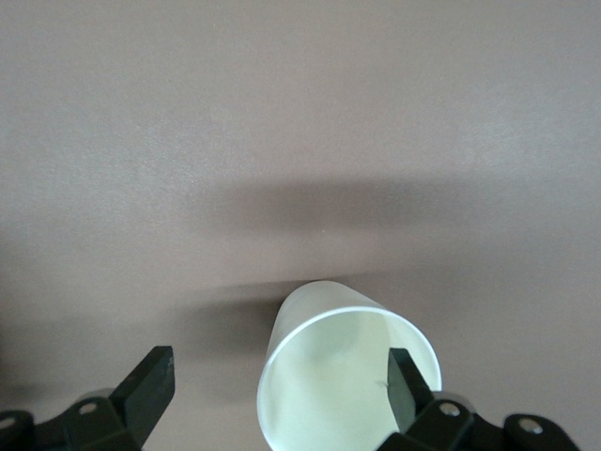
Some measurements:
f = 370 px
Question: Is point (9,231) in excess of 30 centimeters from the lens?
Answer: nope

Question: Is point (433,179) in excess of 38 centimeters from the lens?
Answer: nope

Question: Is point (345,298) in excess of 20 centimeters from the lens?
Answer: nope

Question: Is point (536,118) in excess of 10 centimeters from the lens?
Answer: yep

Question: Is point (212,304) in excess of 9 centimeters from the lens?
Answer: yep

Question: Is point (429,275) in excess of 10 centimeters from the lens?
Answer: yep

